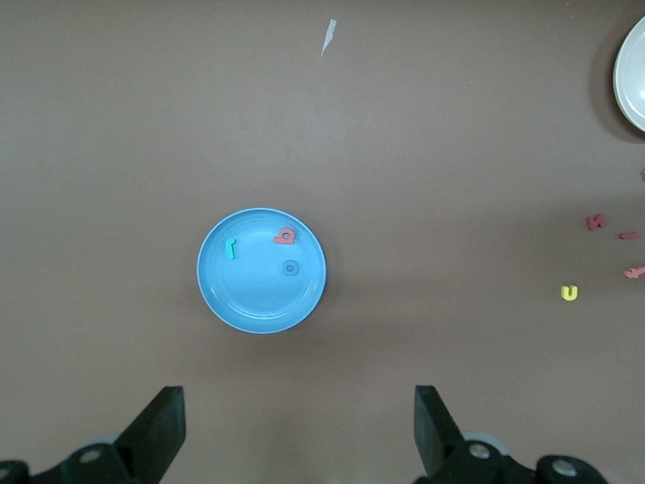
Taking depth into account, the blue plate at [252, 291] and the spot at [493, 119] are 46.5 cm apart.
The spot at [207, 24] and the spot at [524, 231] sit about 58.6 cm from each other.
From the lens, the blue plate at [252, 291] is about 62.6 cm away.
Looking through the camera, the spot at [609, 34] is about 59.1 cm away.
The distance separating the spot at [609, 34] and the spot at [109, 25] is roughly 75.0 cm.
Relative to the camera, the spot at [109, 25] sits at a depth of 56.7 cm.
